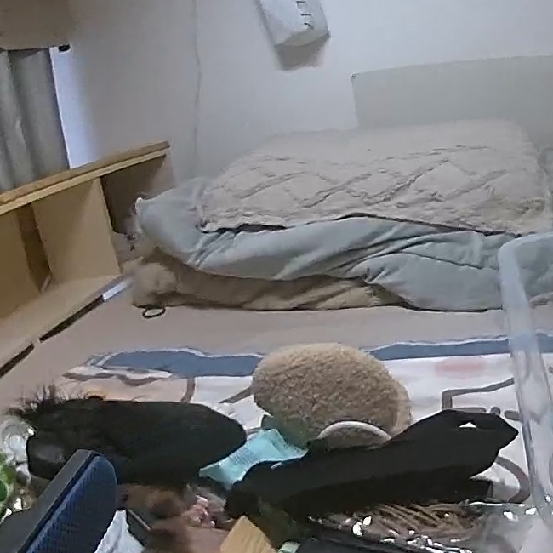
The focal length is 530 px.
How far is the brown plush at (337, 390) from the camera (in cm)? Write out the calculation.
Real size ≈ 14.2 cm
Edges: (254, 401), (399, 383)
Size in the image = √((399 - 254)² + (401 - 383)²) = 146 px
Depth = focal length · real size / size in the image = 530 · 14.2 / 146 = 51.5 cm
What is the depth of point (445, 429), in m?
0.42
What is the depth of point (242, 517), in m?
0.41
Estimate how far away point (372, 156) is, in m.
0.99
